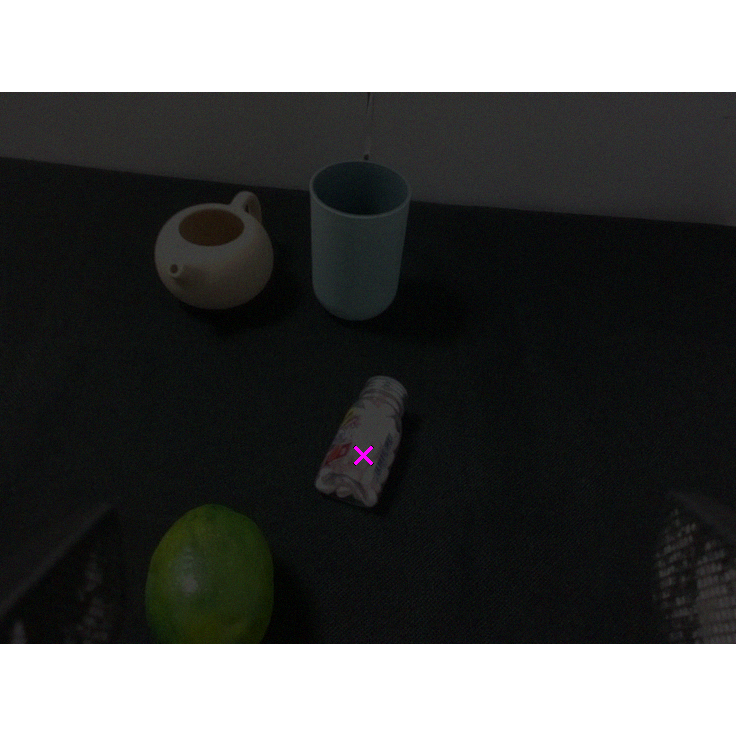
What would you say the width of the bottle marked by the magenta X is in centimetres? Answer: 3.9 cm.
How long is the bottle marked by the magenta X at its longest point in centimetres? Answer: 8.7 cm.
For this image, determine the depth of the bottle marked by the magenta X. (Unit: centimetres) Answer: 41.1 cm.
